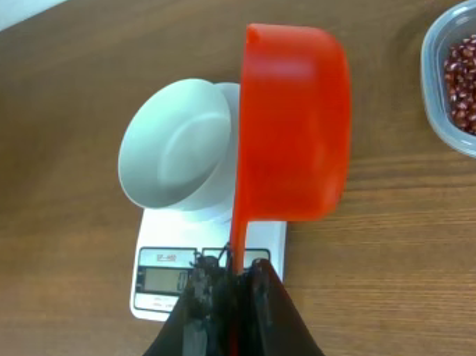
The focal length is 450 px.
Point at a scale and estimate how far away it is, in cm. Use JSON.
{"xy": [180, 234], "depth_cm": 41.5}
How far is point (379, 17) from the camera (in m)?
0.44
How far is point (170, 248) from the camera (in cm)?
41.6
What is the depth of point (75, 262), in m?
0.50
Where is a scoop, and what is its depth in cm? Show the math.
Position in the image: (294, 74)
Endpoints: (240, 146), (347, 153)
Size in pixels = √((347 − 240)² + (153 − 146)²) = 107 px
Physical size ≈ 2.3 cm
Distance from the camera = focal length × physical size ÷ size in pixels = 450 × 2.3 ÷ 107 = 9.7 cm
